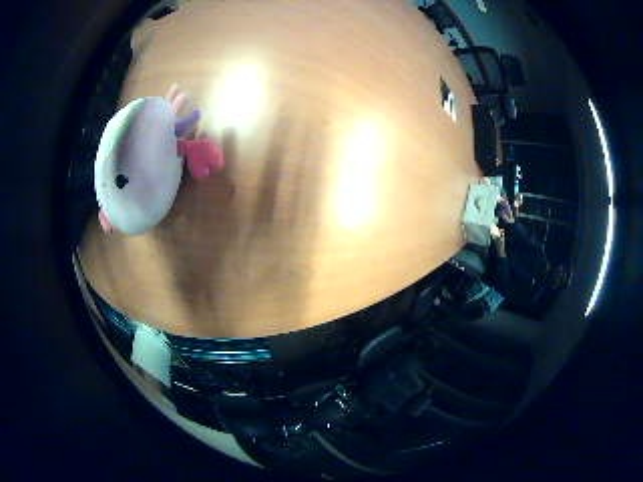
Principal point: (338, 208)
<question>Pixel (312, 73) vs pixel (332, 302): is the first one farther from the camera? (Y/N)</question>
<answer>N</answer>
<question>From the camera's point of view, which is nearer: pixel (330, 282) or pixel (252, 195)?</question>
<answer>pixel (252, 195)</answer>
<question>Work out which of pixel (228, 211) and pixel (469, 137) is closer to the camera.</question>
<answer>pixel (228, 211)</answer>
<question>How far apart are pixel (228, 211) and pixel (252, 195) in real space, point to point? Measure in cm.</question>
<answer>3.5 cm</answer>
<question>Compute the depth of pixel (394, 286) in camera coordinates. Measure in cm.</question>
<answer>36.8 cm</answer>
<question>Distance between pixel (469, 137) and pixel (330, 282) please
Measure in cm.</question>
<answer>96.9 cm</answer>
